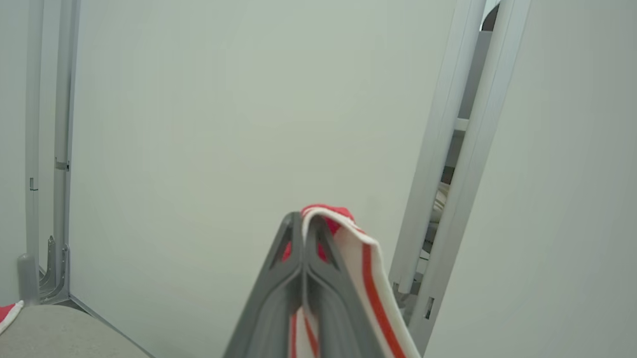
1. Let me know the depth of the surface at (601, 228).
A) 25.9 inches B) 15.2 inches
B)
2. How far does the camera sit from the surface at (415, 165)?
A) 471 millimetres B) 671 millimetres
A)
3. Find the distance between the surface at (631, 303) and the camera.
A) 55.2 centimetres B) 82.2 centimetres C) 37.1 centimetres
C)
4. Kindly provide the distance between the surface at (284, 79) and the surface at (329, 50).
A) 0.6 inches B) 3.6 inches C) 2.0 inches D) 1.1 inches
B)
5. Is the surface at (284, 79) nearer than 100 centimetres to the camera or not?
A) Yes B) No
A)
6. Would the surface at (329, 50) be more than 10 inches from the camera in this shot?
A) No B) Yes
B)
